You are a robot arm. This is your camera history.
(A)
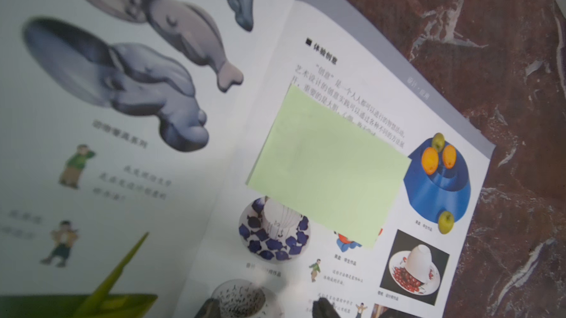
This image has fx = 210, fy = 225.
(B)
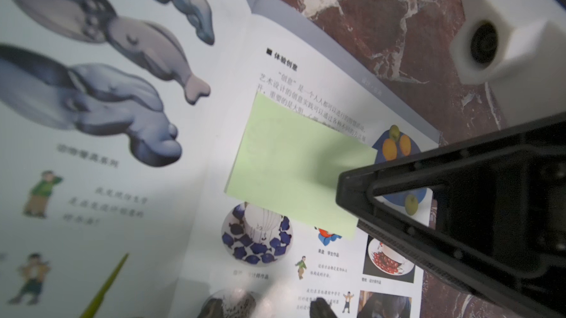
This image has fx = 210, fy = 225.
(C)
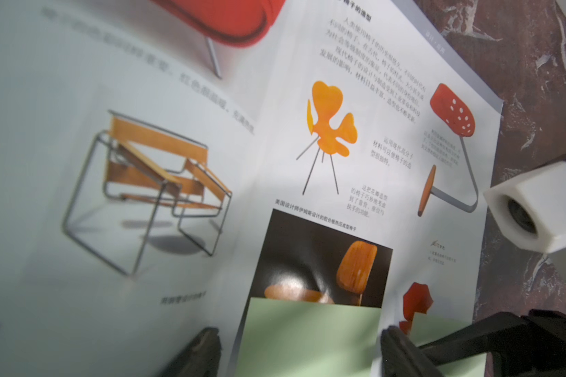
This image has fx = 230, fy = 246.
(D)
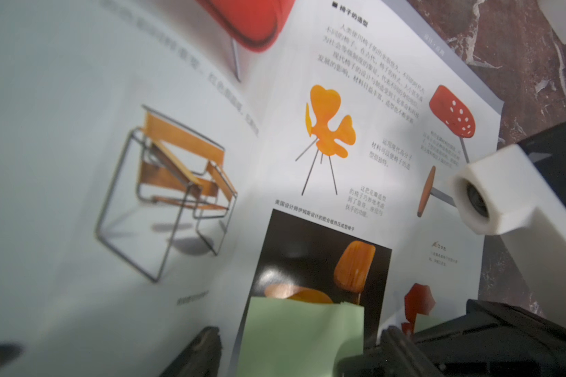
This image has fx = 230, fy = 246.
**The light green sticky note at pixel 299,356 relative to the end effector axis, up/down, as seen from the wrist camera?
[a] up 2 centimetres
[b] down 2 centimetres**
[b] down 2 centimetres

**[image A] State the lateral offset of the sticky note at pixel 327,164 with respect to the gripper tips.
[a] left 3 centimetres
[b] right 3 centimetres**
[b] right 3 centimetres

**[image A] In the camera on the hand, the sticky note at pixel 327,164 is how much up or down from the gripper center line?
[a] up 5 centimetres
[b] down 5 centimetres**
[a] up 5 centimetres

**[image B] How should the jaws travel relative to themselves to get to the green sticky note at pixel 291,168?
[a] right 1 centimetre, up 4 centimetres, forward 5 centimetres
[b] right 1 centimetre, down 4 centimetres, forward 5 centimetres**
[a] right 1 centimetre, up 4 centimetres, forward 5 centimetres

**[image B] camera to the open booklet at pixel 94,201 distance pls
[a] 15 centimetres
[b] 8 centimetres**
[b] 8 centimetres

